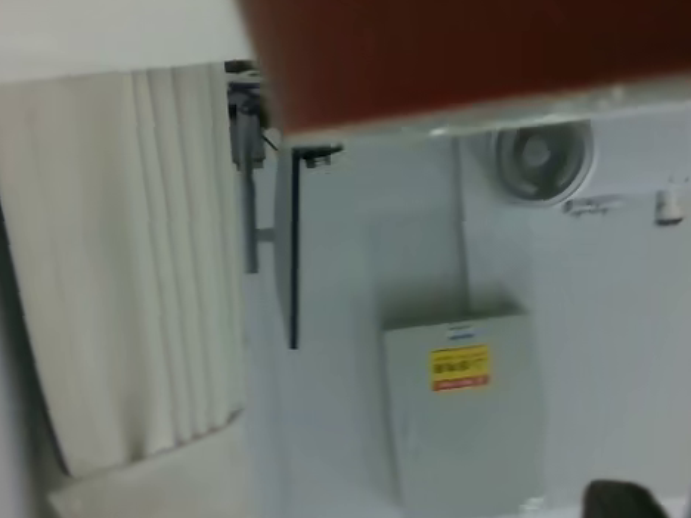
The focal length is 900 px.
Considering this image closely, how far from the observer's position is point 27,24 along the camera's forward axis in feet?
1.53

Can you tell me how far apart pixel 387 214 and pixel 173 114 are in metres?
2.56

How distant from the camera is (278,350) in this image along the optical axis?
338.0 centimetres

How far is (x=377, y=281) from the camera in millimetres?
3349

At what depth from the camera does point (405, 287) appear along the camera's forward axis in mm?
3348

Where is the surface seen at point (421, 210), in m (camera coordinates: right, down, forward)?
(0.280, -0.180, 3.319)

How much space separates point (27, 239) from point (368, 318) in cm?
264.9

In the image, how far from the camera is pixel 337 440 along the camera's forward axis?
3.41 metres

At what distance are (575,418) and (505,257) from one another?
672 mm

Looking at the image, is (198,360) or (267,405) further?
(267,405)

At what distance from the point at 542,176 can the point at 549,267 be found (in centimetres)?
121.9

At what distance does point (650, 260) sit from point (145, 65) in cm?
293.2

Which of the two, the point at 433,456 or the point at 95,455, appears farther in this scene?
the point at 433,456

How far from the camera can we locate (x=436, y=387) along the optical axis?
3.37 meters

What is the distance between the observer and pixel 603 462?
11.181 ft

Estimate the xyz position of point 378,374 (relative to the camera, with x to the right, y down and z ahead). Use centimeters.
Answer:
(12.6, 43.7, 338.2)

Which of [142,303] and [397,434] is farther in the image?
[397,434]

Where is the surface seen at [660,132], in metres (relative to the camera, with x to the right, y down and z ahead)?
(1.064, -0.428, 3.076)

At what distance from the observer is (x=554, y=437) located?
3395mm

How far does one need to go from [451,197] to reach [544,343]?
25.64 inches

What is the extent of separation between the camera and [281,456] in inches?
134.70
